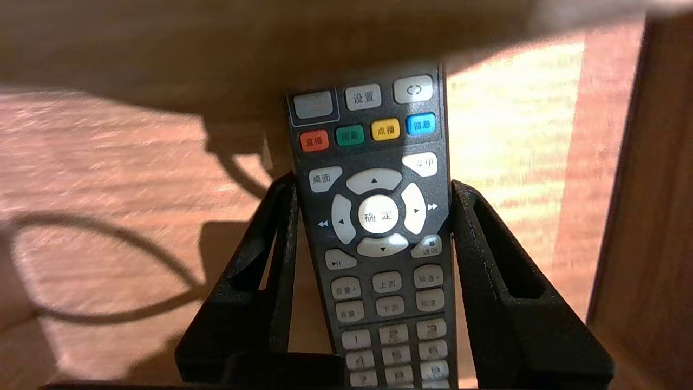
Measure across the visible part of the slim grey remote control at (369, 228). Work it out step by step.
Real size ≈ 4.9 cm
Edges: (307, 232), (447, 225)
Size in pixels = √((447 - 307)² + (232 - 225)²) = 140 px
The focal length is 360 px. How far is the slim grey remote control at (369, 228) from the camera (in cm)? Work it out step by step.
Depth = focal length × real size / size in pixels = 360 × 4.9 / 140 = 12.6 cm
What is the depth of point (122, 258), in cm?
14.9
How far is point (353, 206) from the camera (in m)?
0.122
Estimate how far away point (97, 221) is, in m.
0.143
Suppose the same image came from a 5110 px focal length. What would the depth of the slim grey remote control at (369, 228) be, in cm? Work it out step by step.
Depth = focal length × real size / size in pixels = 5110 × 4.9 / 140 = 178.8 cm
